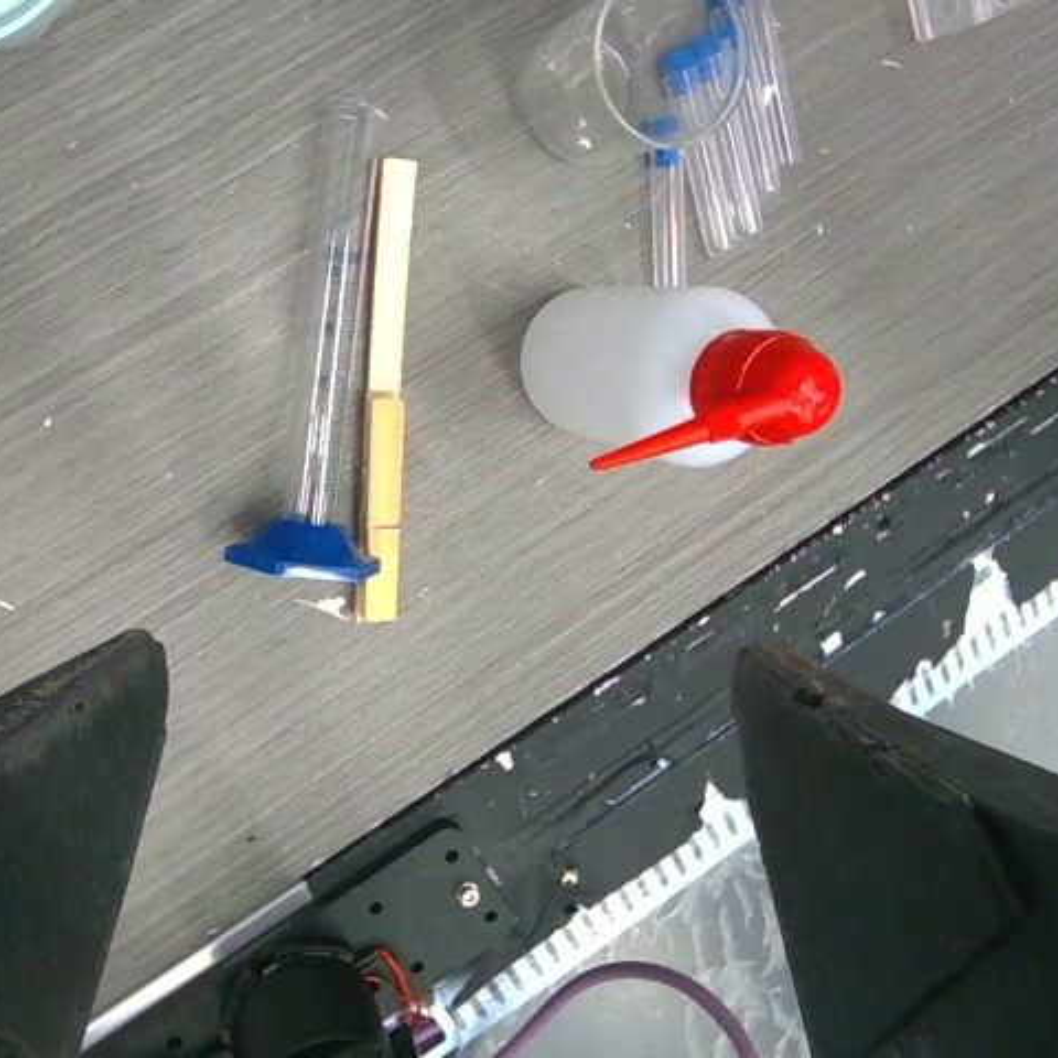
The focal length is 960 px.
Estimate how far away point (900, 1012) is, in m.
0.092
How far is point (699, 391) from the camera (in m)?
0.282
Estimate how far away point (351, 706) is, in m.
0.402
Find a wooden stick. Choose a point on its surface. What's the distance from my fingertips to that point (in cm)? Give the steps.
Where the fingertips would meet: at (446, 649), depth ≈ 14.9 cm
Wooden stick: at (375, 607), depth ≈ 37.6 cm
Ahead = object depth - fingertip depth = 37.6 - 14.9 = 22.7 cm
Right of the fingertips ≈ -3.2 cm
Down from the fingertips ≈ 1.0 cm
Total distance = sqrt(ahead^2 + right^2 + down^2) = sqrt(22.7^2 + (-3.2)^2 + 1.0^2) = 22.9 cm
